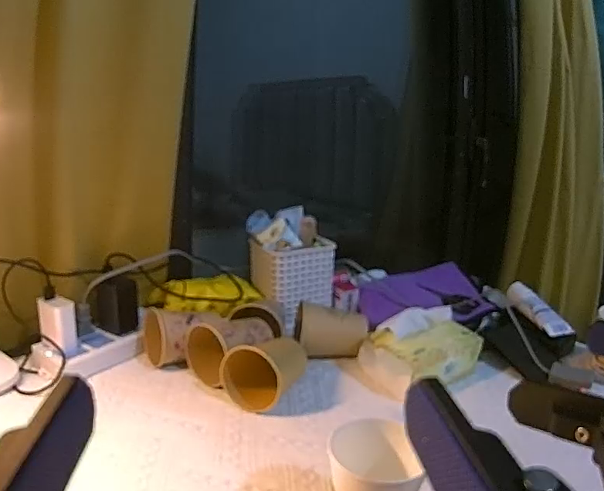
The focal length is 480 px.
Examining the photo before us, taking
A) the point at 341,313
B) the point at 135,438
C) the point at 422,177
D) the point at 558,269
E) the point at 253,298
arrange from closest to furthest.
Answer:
the point at 135,438, the point at 341,313, the point at 253,298, the point at 558,269, the point at 422,177

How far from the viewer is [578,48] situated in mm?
1018

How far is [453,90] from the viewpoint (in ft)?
3.763

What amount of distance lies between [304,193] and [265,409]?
55.7 centimetres

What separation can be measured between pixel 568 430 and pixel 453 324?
0.418m

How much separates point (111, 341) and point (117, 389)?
0.076 meters

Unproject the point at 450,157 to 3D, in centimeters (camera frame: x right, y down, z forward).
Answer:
(39.0, -23.0, 117.9)

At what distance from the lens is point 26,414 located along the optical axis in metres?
0.390

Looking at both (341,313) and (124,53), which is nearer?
(124,53)

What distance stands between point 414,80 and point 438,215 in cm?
36.9

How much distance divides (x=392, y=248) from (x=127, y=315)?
0.827m

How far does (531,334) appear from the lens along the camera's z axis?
0.576 m

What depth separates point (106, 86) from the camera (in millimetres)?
485

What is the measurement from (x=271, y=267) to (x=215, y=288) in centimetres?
7.9

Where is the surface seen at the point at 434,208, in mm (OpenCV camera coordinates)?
(359, -100, 1244)

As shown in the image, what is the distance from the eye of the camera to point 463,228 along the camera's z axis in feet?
3.913

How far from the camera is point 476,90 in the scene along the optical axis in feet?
3.685

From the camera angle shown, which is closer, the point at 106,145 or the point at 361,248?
the point at 106,145

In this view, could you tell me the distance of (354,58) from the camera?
1002 mm

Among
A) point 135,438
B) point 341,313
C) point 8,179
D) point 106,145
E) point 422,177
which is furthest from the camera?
point 422,177

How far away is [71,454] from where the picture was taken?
0.092 m

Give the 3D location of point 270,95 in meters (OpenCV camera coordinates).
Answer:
(-0.052, -0.270, 0.821)

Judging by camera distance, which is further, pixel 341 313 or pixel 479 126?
pixel 479 126
